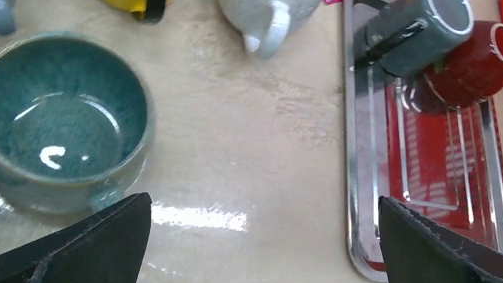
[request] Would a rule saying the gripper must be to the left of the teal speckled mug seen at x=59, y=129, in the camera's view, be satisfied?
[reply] no
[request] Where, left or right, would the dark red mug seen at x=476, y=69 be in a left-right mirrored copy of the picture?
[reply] left
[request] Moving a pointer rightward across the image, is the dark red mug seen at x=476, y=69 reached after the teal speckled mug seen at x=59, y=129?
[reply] yes
